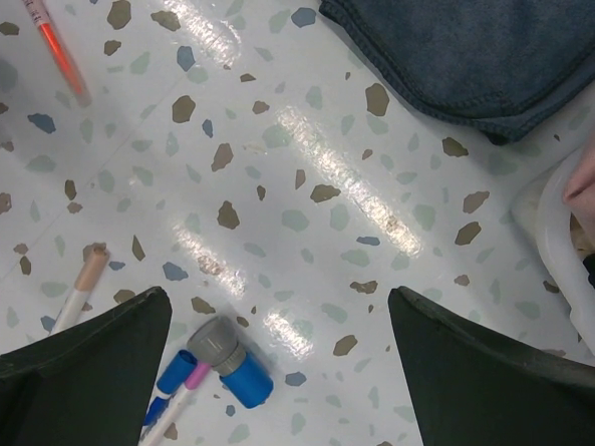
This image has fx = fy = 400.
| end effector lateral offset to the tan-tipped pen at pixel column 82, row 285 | left: 14.1 cm |
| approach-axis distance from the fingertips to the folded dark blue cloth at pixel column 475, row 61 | 16.7 cm |
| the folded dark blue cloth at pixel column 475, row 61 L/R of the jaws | right |
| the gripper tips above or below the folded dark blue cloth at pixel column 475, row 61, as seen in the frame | below |
